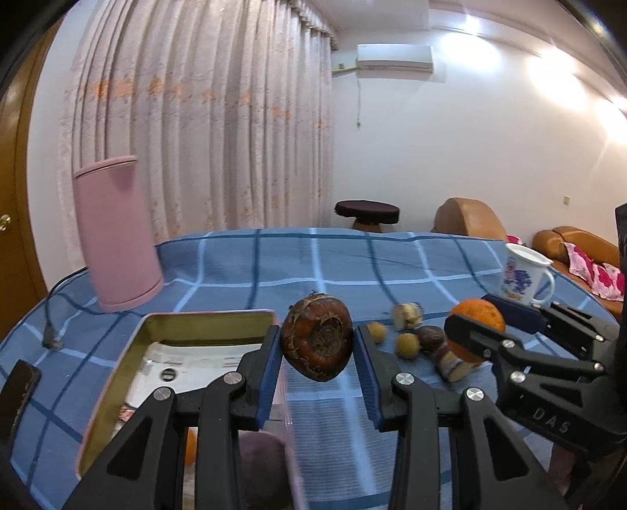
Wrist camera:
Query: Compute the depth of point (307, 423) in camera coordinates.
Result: 16.8cm
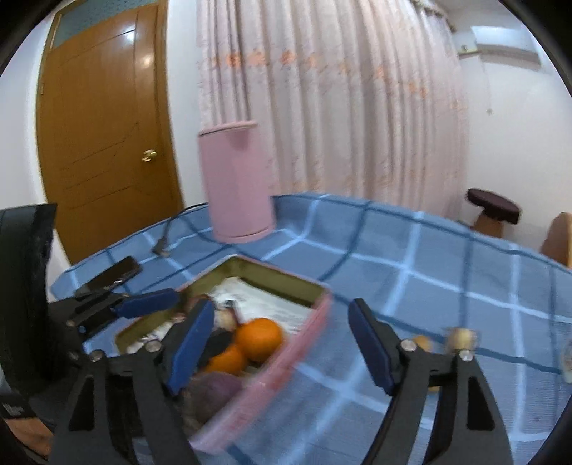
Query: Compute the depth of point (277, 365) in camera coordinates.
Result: 14.8cm
